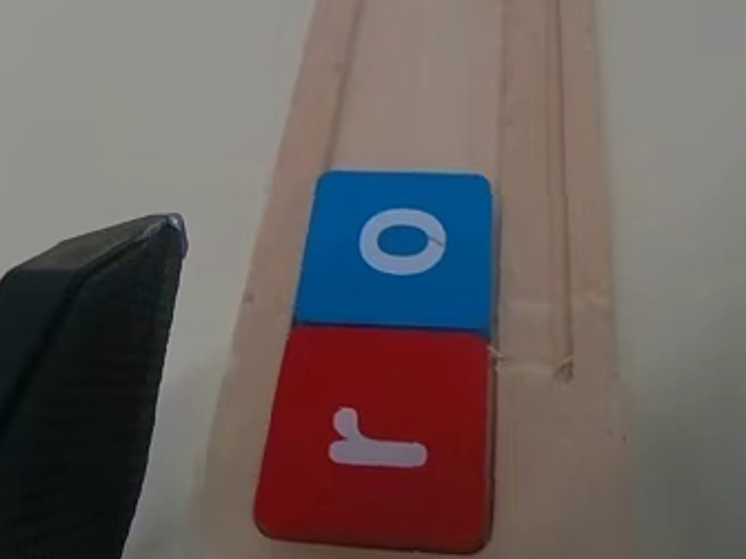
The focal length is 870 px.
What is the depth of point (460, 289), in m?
0.128
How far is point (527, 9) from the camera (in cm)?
18.8
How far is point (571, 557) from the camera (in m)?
0.112
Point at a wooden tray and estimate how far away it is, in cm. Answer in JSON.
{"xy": [449, 49], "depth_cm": 18.1}
